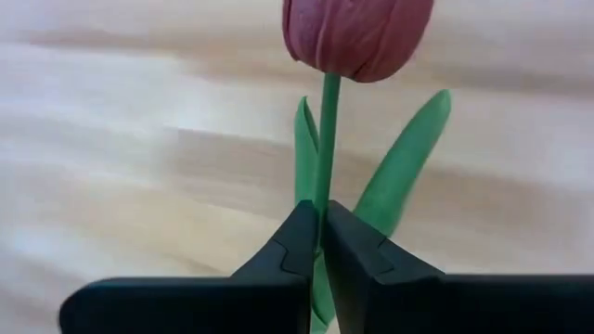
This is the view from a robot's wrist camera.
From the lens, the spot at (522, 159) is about 5 inches away.
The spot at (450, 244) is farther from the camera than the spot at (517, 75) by 1 inch.
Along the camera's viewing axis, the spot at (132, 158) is 8 inches out.
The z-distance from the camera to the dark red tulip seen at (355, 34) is 3 inches.
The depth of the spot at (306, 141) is 6 inches.
